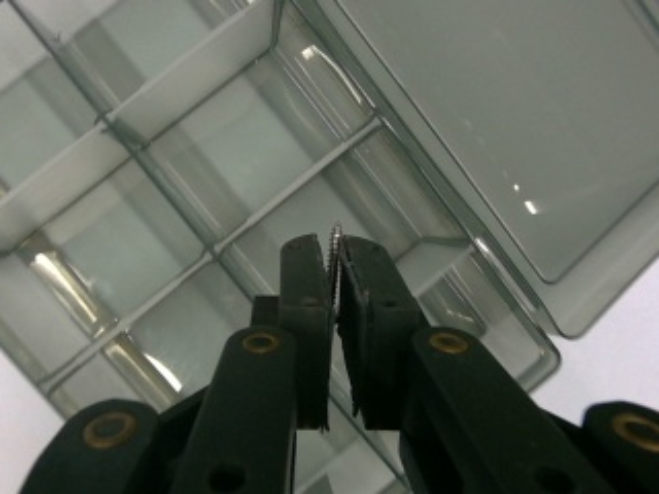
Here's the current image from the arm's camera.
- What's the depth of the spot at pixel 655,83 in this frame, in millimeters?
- 185 millimeters
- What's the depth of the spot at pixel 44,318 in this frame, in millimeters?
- 157 millimeters
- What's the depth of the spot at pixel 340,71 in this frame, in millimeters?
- 168 millimeters
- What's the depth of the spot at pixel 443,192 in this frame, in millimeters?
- 176 millimeters
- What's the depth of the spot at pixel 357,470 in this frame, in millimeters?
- 181 millimeters
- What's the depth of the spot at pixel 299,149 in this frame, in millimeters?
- 169 millimeters
